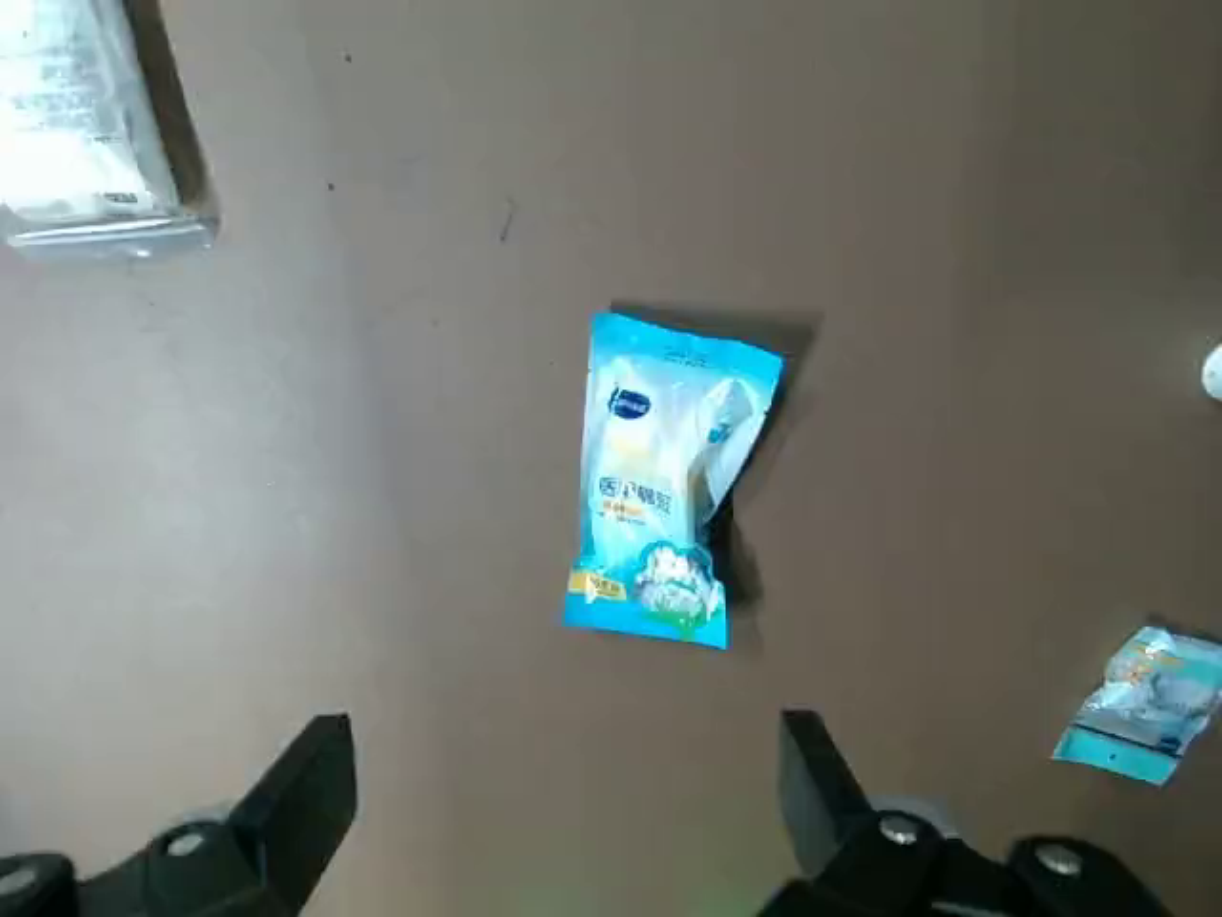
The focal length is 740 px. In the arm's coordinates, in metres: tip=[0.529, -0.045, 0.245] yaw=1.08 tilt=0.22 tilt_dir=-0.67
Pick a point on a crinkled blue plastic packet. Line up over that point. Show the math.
Crinkled blue plastic packet: pixel (676, 400)
Going straight down, the gripper lands at: (615, 417)
Gap right in the image ≈ 0.031 m
Gap up in the image ≈ 0.011 m
Image right, in the arm's axes = (cos(yaw), sin(yaw)) = (cos(1.08), sin(1.08)) = (0.471, 0.882)
Image up, in the arm's axes = (-sin(yaw), cos(yaw)) = (-0.882, 0.471)
Move = gap right × image right + gap up × image up = 0.031 × (0.471, 0.882) + 0.011 × (-0.882, 0.471) = (0.005, 0.033) m
Target = tip + move = (0.529, -0.045) + (0.005, 0.033) = (0.534, -0.012) m
Distance to move = √(0.005² + 0.033²) = 0.033 m
Lined up before the move (within 0.02 m)? 0.033 ≥ 0.02, so no
